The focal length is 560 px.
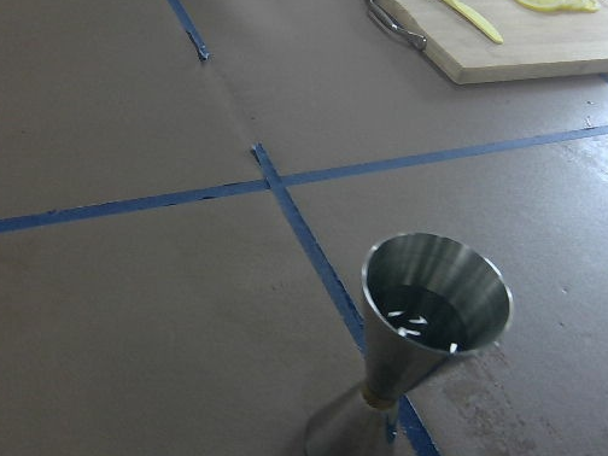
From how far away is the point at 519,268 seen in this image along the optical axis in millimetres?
350

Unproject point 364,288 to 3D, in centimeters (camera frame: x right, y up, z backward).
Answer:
(1.8, -1.8, -16.8)

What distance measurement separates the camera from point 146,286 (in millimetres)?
294

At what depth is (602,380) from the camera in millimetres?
300

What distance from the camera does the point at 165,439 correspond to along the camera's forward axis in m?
0.240

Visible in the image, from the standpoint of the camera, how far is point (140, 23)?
48.5cm

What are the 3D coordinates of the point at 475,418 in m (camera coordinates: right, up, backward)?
(0.083, -0.092, -0.271)

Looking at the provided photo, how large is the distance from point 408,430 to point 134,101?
289 millimetres

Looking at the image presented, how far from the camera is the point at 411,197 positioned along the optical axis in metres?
0.381

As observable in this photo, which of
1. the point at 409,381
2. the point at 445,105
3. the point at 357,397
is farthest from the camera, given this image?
the point at 445,105

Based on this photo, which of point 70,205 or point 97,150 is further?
point 97,150

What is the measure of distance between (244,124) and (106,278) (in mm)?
164

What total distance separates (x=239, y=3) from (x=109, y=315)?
375mm

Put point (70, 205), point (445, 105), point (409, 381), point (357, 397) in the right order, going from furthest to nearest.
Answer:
1. point (445, 105)
2. point (70, 205)
3. point (357, 397)
4. point (409, 381)

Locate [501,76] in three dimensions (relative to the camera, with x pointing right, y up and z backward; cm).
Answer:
(18.2, 14.0, -51.7)

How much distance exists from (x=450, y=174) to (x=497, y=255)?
0.079 metres

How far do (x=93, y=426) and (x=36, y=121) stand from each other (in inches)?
8.71

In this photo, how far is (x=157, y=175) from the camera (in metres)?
0.354

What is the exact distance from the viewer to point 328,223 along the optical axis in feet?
1.147

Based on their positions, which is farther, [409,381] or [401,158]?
[401,158]

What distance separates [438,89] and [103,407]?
0.379 meters

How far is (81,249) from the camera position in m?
0.304

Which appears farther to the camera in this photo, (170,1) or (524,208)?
(170,1)
